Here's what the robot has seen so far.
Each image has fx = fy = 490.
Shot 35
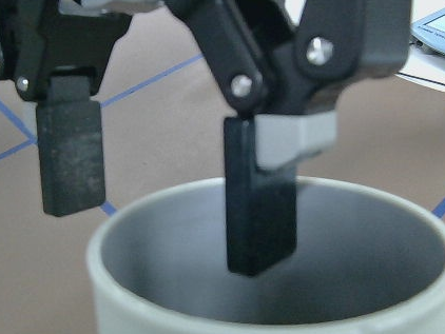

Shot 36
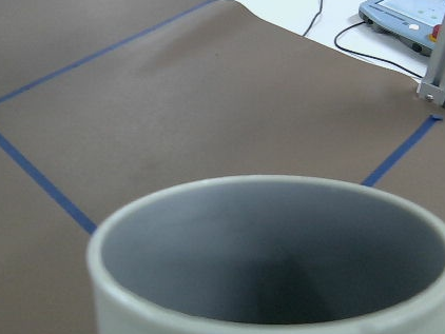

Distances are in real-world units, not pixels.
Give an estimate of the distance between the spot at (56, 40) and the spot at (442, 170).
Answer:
0.531 metres
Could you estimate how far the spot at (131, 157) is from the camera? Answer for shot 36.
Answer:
0.511 metres
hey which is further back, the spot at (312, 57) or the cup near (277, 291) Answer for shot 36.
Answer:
The spot at (312, 57)
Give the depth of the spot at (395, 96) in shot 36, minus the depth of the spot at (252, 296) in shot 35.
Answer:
0.403 metres
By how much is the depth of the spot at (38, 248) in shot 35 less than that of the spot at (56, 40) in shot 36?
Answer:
0.224 metres
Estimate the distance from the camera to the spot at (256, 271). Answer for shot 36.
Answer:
0.156 metres
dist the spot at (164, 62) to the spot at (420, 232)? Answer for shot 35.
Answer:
0.604 metres
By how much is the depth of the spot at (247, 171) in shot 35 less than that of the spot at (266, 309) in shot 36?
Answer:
0.028 metres
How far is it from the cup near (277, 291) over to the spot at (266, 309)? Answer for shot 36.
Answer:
0.007 metres
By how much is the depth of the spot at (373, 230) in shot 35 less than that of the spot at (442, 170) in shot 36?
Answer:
0.332 metres
